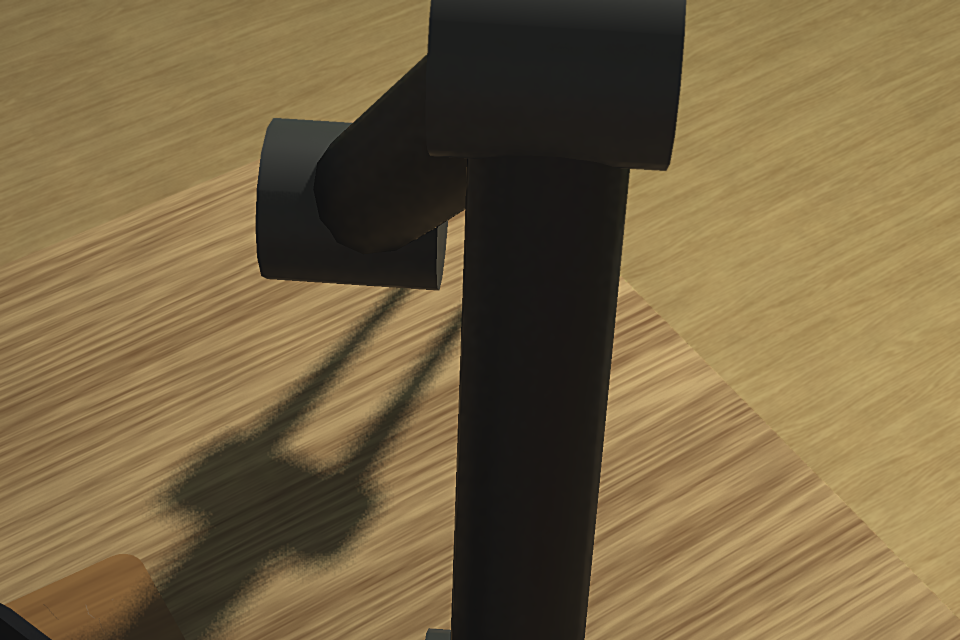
Q1. For the spot at (438,615) and the spot at (235,93), which is farther from the camera?
A1. The spot at (235,93).

Q2. For the spot at (843,91) and the spot at (0,615), which is farther from the camera?
A2. The spot at (843,91).

Q3. For the spot at (124,474) and the spot at (544,390), which is farther from the camera?
A3. The spot at (124,474).

Q4. From where this photo was taken, how far away is the spot at (207,202)? Roughly is fine. Don't use digits.
A4. One hundred sixteen centimetres.

Q5. Please compute the straight-line distance between the spot at (207,202) and the spot at (0,615). Roughly is fine. Don't use digits.
A5. Thirty-seven centimetres.

